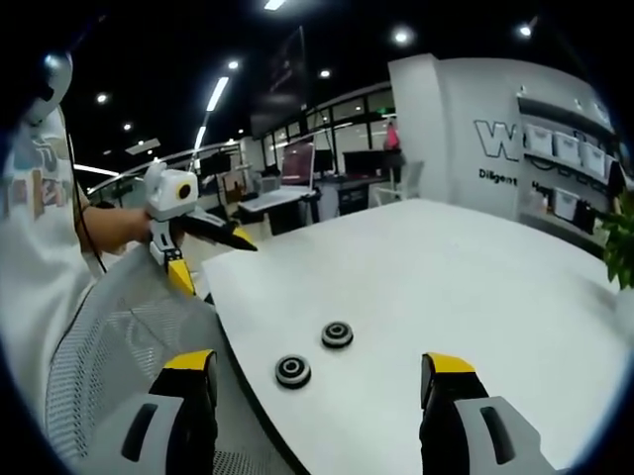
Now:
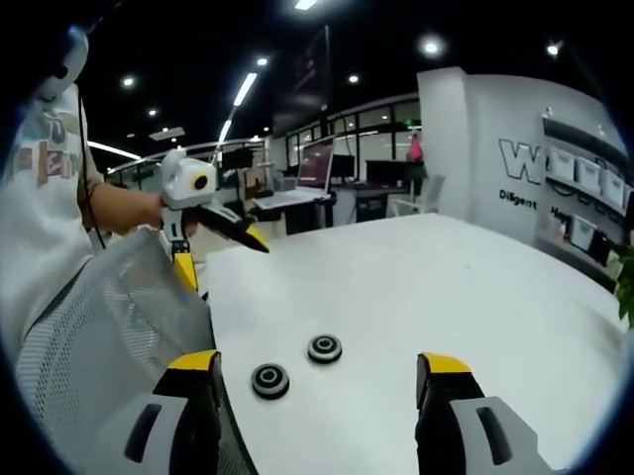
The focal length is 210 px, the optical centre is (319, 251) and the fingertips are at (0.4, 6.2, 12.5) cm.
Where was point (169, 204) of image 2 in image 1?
[156, 216]
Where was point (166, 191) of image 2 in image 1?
[152, 204]
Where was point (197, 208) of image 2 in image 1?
[183, 217]
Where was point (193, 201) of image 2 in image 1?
[178, 210]
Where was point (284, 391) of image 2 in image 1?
[306, 379]
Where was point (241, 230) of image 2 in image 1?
[227, 233]
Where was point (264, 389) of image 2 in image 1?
[287, 379]
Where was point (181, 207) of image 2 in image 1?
[168, 217]
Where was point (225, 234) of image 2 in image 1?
[212, 238]
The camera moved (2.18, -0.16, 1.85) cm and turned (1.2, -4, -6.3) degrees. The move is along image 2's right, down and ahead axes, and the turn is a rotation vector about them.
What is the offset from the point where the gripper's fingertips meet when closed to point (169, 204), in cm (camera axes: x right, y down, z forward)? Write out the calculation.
Match in image 1: (156, 216)
Lens distortion: too large to triangulate
Depth: about 22.6 cm
Right of the camera: about -20.3 cm
Down from the camera: about -6.4 cm
Offset = (right, down, depth) - fingertips = (-20.3, -6.4, 22.6) - (0.4, 6.2, 12.5) = (-20.7, -12.6, 10.1) cm
Would the fingertips close on that exact spot? no
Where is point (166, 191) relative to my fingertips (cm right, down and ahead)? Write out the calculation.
Match in image 1: (152, 204)
Lens distortion: too large to triangulate
Depth: about 21.7 cm
Right of the camera: about -20.4 cm
Down from the camera: about -8.0 cm
Offset = (right, down, depth) - fingertips = (-20.4, -8.0, 21.7) - (0.4, 6.2, 12.5) = (-20.8, -14.2, 9.2) cm
Would the fingertips close on that exact spot? no
